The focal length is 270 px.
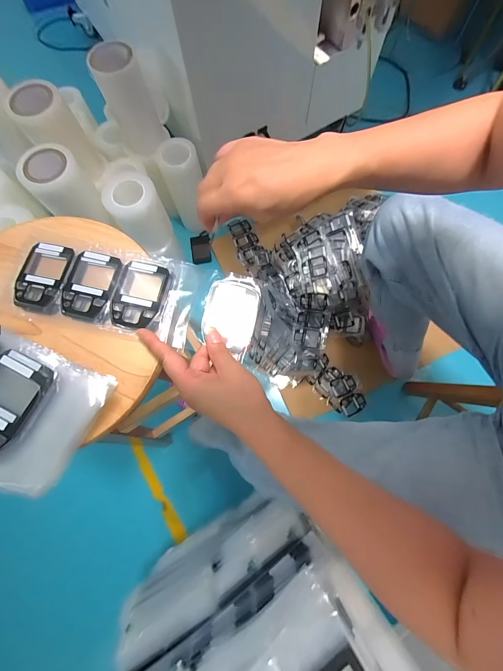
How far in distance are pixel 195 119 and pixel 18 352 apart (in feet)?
3.090

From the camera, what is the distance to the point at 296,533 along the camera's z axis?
15.02 inches

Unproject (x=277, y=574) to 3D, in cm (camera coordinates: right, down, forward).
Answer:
(3.4, 31.6, 35.5)

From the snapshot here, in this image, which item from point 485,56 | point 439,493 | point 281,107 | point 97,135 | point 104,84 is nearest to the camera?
point 439,493

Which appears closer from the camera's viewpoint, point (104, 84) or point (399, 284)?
point (399, 284)

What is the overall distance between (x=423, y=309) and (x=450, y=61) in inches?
55.15

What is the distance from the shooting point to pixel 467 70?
3.786 ft

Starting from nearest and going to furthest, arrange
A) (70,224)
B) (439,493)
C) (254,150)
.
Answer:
(254,150) → (439,493) → (70,224)

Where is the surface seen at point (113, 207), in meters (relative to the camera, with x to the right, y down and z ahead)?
(-0.346, -0.319, 0.695)

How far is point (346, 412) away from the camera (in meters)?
0.839

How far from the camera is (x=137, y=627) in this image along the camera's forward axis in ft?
1.202

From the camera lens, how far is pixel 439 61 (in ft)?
3.912

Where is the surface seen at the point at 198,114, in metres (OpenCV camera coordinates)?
(-0.163, -0.676, 0.854)

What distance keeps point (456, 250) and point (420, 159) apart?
23.2cm

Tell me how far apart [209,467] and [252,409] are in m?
0.625

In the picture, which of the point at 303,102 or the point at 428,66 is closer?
the point at 303,102

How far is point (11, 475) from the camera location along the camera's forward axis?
0.737 ft

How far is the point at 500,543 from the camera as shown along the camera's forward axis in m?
0.273

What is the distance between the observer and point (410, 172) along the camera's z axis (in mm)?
281

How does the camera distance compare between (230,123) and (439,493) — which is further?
(230,123)

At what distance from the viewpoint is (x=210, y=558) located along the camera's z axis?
444mm

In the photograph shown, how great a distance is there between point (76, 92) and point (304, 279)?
104.5 centimetres

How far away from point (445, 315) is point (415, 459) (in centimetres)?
27.4
